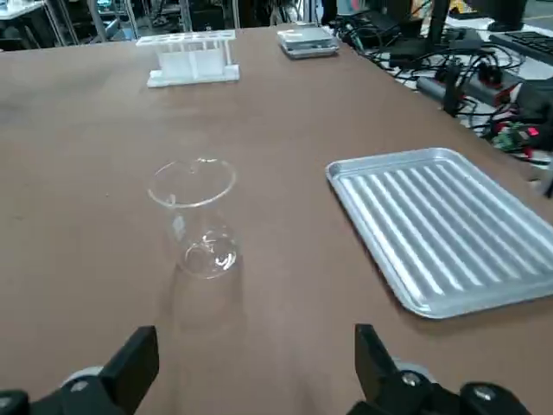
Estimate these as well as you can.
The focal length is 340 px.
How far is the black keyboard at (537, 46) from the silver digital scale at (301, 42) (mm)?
~632 millimetres
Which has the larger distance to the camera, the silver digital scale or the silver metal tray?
The silver digital scale
